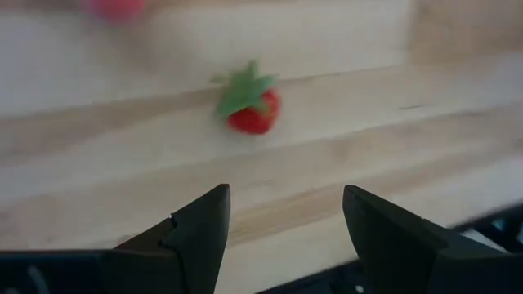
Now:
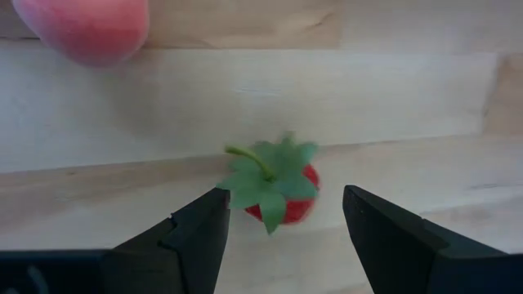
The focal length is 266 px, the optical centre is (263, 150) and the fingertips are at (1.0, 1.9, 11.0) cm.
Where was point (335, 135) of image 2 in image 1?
[291, 70]
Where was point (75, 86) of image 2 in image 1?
[97, 38]
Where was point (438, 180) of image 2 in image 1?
[374, 103]
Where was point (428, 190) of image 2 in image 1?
[367, 111]
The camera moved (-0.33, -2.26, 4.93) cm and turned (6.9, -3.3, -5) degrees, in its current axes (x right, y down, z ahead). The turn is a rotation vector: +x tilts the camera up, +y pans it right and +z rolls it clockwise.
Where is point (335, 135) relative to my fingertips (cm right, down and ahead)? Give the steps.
Match in image 1: (291, 70)
Lens distortion: small
With the camera's turn undone = (291, 70) rotated by (-6.9, 3.3, 5) degrees = (311, 107)
Disparity in y = 107 - 135 = -28 px
Pixels from centre = 107 - 150 = -43 px
Depth = (focal length * move down - pixels from centre * move ahead) / disparity = (266 * (-2.26) - (-43) * 4.93) / (-28) = (-601.16 - (-211.99)) / (-28) = -389.17 / (-28) = 13.9 cm
Right of the camera = (x - centre x) * depth / focal length = (335 - 263) * 13.9 / 266 = 3.8 cm
Down from the camera = (y - centre y) * depth / focal length = (135 - 150) * 13.9 / 266 = -0.8 cm
Offset = (right, down, depth) - fingertips = (3.8, -0.8, 13.9) - (1.0, 1.9, 11.0) = (2.8, -2.7, 2.9) cm
Would the fingertips close on that exact spot? no
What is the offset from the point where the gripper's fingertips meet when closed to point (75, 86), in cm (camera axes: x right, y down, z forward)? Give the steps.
Match in image 1: (97, 38)
Lens distortion: small
With the camera's turn undone = (97, 38) rotated by (-6.9, 3.3, 5) degrees = (132, 65)
Disparity in x = 132 - 75 = 57 px
Pixels from centre = 132 - 263 = -131 px
Depth = (focal length * move right - pixels from centre * move ahead) / disparity = (266 * (-0.33) - (-131) * 4.93) / 57 = (-87.78 - (-645.83)) / 57 = 558.05 / 57 = 9.8 cm
Right of the camera = (x - centre x) * depth / focal length = (75 - 263) * 9.8 / 266 = -6.9 cm
Down from the camera = (y - centre y) * depth / focal length = (86 - 150) * 9.8 / 266 = -2.4 cm
Offset = (right, down, depth) - fingertips = (-6.9, -2.4, 9.8) - (1.0, 1.9, 11.0) = (-7.9, -4.3, -1.2) cm
Would the fingertips close on that exact spot? no
